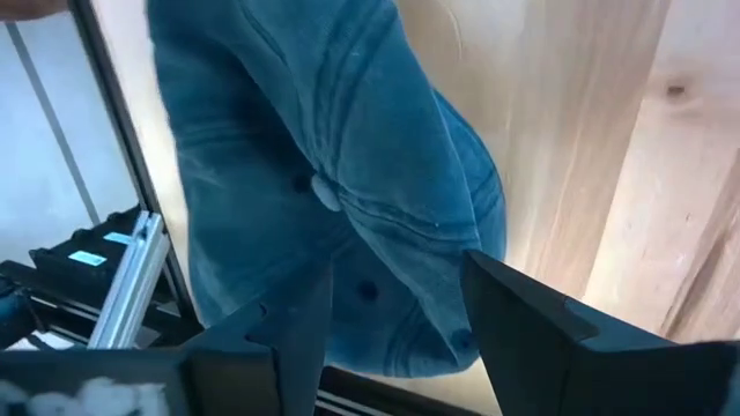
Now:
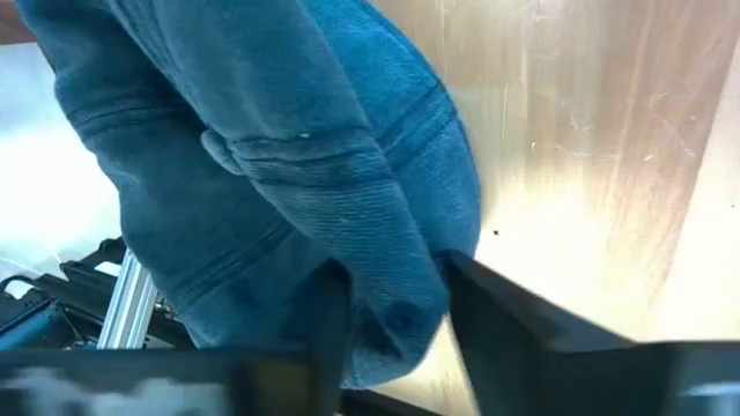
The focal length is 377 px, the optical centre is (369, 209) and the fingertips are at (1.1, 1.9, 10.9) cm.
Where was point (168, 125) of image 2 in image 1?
[250, 145]
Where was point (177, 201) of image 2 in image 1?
[250, 207]
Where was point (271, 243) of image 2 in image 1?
[325, 252]
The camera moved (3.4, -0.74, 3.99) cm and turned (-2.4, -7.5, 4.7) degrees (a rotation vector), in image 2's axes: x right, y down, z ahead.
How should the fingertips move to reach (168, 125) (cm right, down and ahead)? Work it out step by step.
Same point in image 1: (250, 145)
Lens distortion: small
Without the rotation = (250, 145) rotated by (2.4, 7.5, -4.7) degrees = (296, 139)
Shift in x = 296 − 168 = 128 px
Pixels from centre = 296 − 369 = -73 px
Depth = (focal length × move right − pixels from centre × move ahead) ÷ shift = (377 × 3.4 − (-73) × 3.99) ÷ 128 = (1281.8 − (-291.27)) ÷ 128 = 1573.07 ÷ 128 = 12.3 cm
Right of the camera = (x − centre x) × depth ÷ focal length = (168 − 369) × 12.3 ÷ 377 = -6.6 cm
Down from the camera = (y − centre y) × depth ÷ focal length = (125 − 209) × 12.3 ÷ 377 = -2.7 cm
From the fingertips = (right, down, depth) − fingertips = (-6.6, -2.7, 12.3) − (1.1, 1.9, 10.9) = (-7.7, -4.6, 1.4) cm
Would the fingertips close on that exact spot? no
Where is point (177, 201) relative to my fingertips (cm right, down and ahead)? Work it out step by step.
Same point in image 1: (250, 207)
Lens distortion: small
Without the rotation = (250, 207) rotated by (2.4, 7.5, -4.7) degrees = (302, 199)
Shift in x = 302 − 177 = 125 px
Pixels from centre = 302 − 369 = -67 px
Depth = (focal length × move right − pixels from centre × move ahead) ÷ shift = (377 × 3.4 − (-67) × 3.99) ÷ 125 = (1281.8 − (-267.33)) ÷ 125 = 1549.13 ÷ 125 = 12.4 cm
Right of the camera = (x − centre x) × depth ÷ focal length = (177 − 369) × 12.4 ÷ 377 = -6.3 cm
Down from the camera = (y − centre y) × depth ÷ focal length = (201 − 209) × 12.4 ÷ 377 = -0.3 cm
From the fingertips = (right, down, depth) − fingertips = (-6.3, -0.3, 12.4) − (1.1, 1.9, 10.9) = (-7.4, -2.2, 1.5) cm
Would the fingertips close on that exact spot? no
